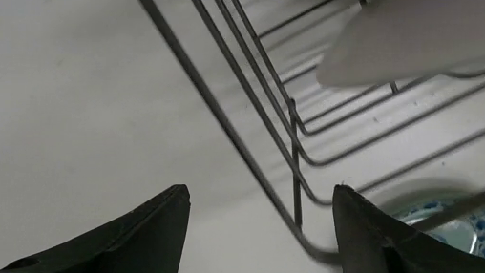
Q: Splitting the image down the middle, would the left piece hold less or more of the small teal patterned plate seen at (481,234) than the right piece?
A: less
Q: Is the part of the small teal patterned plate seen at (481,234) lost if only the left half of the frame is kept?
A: yes
